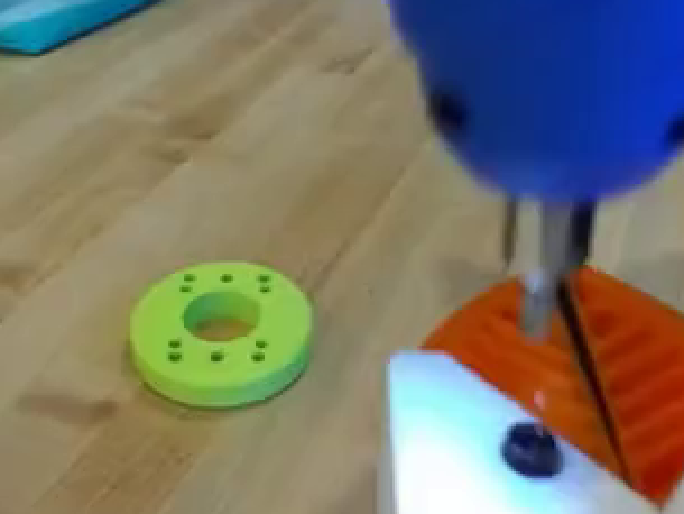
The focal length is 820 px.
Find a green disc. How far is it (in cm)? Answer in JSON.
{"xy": [227, 299], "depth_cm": 41.4}
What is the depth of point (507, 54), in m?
0.078
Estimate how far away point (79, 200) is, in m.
0.503
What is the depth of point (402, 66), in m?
0.680
